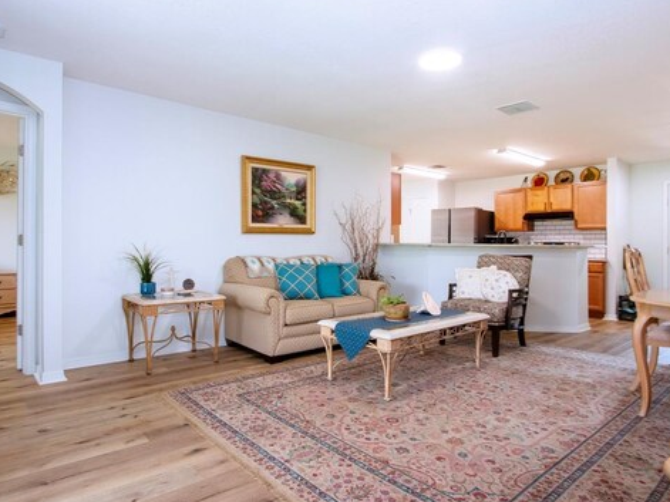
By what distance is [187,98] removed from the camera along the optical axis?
4137 mm

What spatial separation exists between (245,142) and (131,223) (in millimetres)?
1492

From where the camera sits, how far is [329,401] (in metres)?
2.99

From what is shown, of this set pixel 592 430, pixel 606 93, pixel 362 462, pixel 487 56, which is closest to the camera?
pixel 362 462

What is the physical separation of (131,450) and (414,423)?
155cm

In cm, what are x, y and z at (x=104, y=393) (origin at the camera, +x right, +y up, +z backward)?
(-162, -100, -313)

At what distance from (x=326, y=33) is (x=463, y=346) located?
331cm

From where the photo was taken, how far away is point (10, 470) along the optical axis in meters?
2.09

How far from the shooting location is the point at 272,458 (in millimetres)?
2222

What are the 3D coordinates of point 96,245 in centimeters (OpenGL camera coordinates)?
(-207, 5, -382)

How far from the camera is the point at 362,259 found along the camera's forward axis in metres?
5.92

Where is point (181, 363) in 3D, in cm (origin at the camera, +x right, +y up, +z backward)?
(-136, -99, -393)

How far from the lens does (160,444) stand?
7.76 ft

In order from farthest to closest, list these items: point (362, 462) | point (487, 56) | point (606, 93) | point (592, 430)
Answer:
point (606, 93), point (487, 56), point (592, 430), point (362, 462)

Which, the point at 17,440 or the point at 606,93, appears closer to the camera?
the point at 17,440

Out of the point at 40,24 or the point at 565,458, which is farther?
the point at 40,24

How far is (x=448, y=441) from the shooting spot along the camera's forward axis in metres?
2.42

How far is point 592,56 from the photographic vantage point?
313 centimetres

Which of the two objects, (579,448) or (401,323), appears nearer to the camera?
(579,448)

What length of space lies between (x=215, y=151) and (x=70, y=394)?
8.45ft

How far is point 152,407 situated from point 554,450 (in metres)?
2.36

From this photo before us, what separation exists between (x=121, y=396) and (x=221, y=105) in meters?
2.76

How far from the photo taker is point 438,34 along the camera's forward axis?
2837 millimetres
